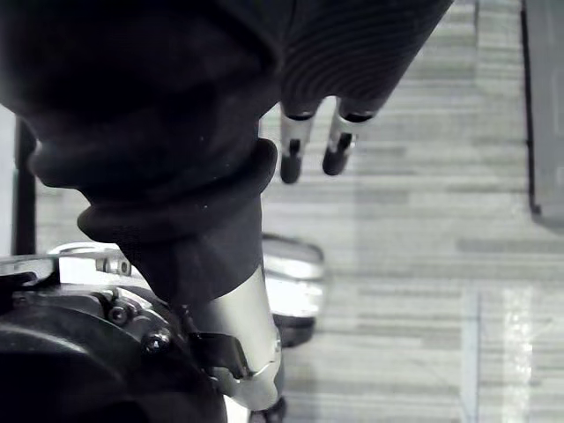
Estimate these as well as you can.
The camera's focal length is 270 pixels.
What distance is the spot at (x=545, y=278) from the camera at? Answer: 59.5cm.
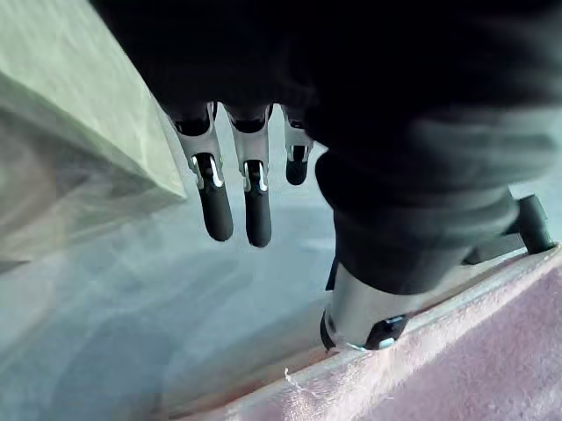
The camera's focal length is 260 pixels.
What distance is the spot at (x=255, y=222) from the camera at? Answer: 14.8cm.
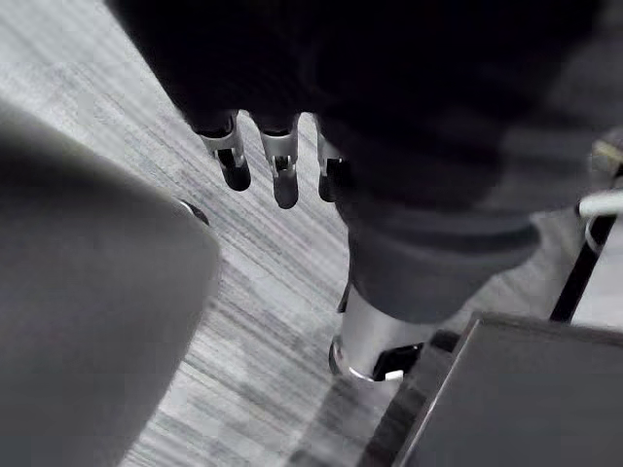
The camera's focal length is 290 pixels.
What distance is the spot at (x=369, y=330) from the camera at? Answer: 10.5cm.
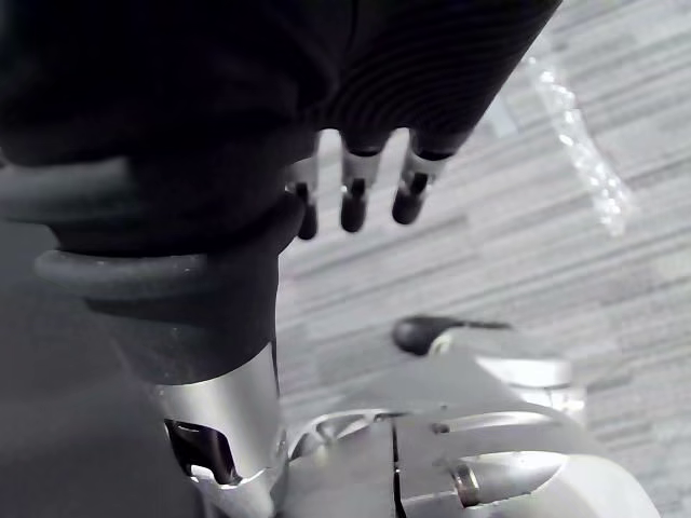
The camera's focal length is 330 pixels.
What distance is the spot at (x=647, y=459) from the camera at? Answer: 49.7cm.
